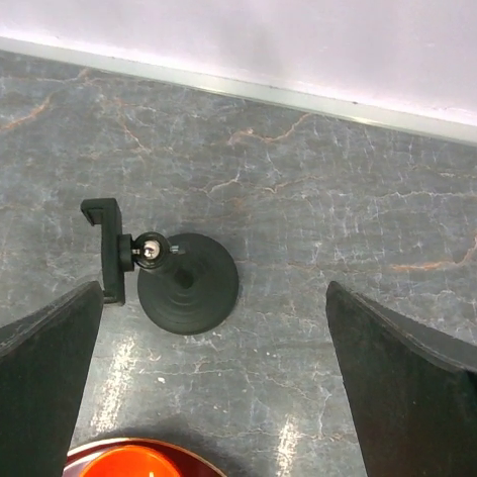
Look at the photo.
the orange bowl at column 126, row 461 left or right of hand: left
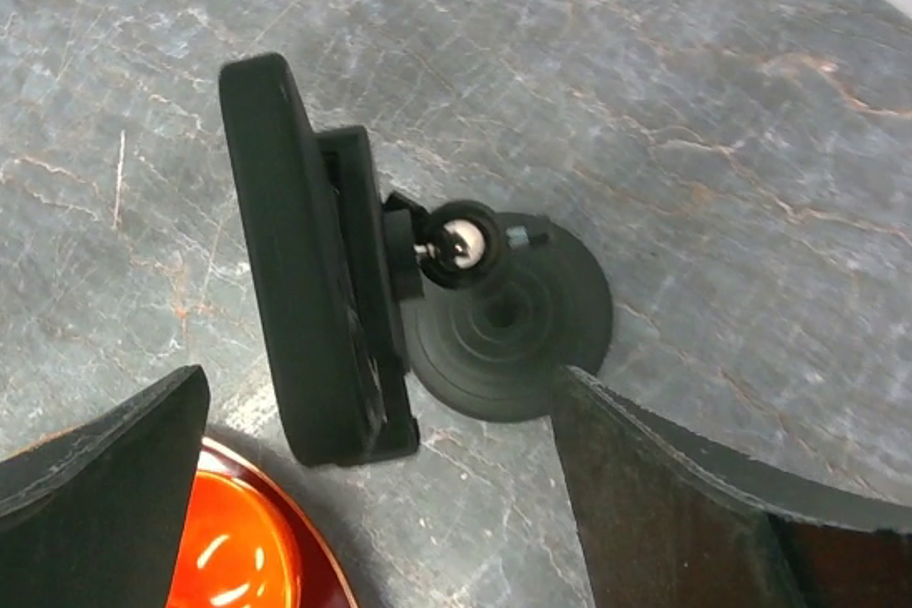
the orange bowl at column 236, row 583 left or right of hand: left
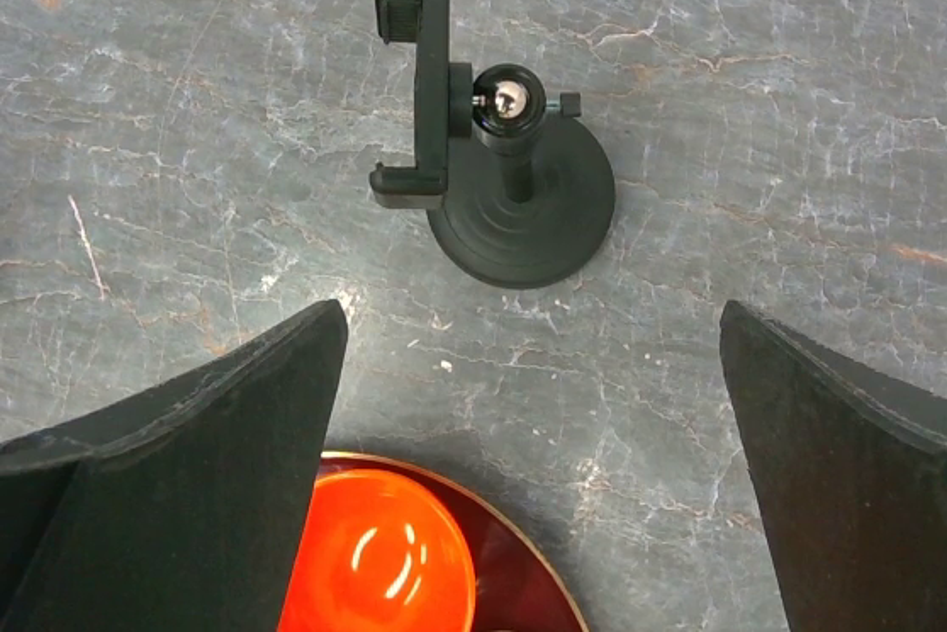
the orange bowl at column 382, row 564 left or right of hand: left
